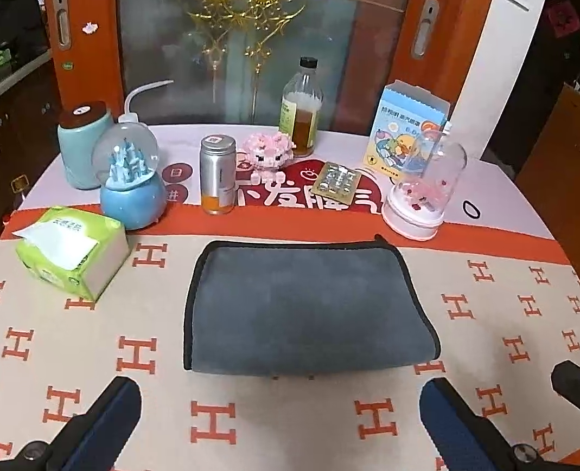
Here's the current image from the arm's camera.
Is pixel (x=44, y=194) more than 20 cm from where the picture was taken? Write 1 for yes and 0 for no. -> 1
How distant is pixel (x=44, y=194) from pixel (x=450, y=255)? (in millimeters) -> 733 mm.
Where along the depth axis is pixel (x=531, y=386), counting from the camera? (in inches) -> 14.0 in.
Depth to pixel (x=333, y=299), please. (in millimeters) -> 403 mm.
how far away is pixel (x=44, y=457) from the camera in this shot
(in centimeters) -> 5.4 cm.
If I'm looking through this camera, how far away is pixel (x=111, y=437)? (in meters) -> 0.078 m.
